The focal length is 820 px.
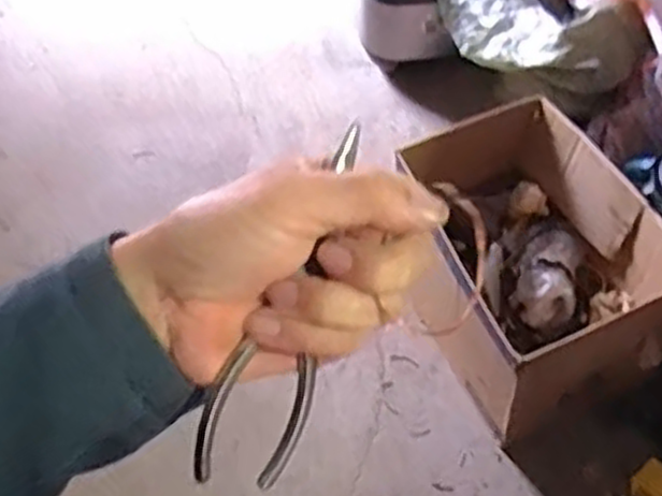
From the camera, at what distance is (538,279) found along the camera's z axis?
1.10 m

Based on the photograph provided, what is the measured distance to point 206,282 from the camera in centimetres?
31.7

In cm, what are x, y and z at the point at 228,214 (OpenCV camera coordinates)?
(-3.9, -1.3, 31.4)

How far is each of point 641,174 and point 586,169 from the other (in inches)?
8.61

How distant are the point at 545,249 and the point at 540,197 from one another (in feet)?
0.25

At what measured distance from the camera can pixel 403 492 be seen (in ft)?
3.58

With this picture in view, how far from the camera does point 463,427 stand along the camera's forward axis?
113.2 centimetres

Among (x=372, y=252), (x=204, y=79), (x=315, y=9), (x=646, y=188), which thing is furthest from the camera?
(x=315, y=9)

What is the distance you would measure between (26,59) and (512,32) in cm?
96.1

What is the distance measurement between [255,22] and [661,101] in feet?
3.72

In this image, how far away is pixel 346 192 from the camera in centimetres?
30.9

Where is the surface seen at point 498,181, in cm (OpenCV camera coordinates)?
(24.7, -9.8, 121.1)

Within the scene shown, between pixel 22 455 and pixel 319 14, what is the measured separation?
186.7 centimetres

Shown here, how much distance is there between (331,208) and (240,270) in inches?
1.66

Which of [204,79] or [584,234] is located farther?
[204,79]

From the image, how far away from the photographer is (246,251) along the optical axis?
313mm

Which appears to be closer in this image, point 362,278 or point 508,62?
point 362,278

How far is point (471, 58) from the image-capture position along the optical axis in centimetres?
133.6

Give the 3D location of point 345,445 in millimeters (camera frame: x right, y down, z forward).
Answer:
(20, 268, 1119)

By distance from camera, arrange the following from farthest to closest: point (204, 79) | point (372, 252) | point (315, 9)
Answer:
point (315, 9) → point (204, 79) → point (372, 252)

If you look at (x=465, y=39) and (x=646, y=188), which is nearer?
(x=646, y=188)

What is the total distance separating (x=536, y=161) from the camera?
3.906ft

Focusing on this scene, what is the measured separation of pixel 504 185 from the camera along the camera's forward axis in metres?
1.21
